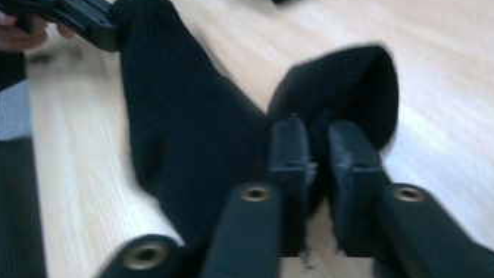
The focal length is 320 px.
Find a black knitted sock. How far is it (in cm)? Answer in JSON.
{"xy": [196, 122], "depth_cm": 16.8}
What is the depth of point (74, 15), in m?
0.216
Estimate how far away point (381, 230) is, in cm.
6.9
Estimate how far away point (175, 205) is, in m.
0.148
